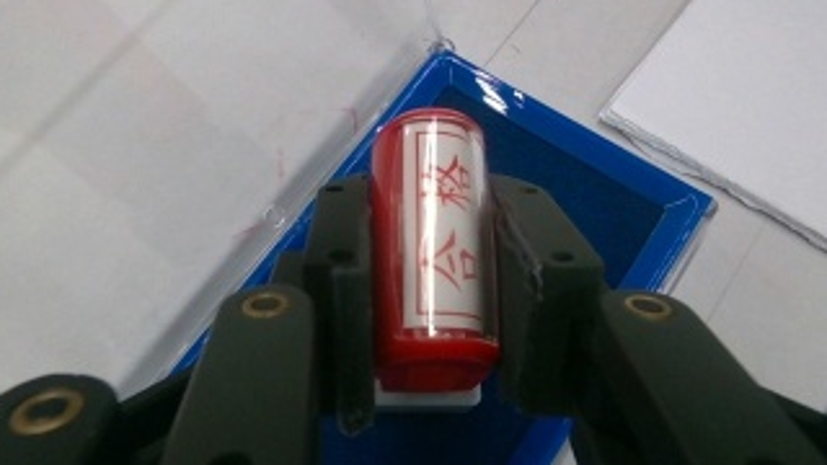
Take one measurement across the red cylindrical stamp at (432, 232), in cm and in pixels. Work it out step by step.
Real size: about 5.5 cm
Endpoints: (429, 109), (437, 396)
Apparent size = sqrt((437 - 429)^2 + (396 - 109)^2) = 287 px
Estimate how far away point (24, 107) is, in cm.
17.5
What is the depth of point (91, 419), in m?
0.060
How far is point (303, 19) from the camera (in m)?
0.180
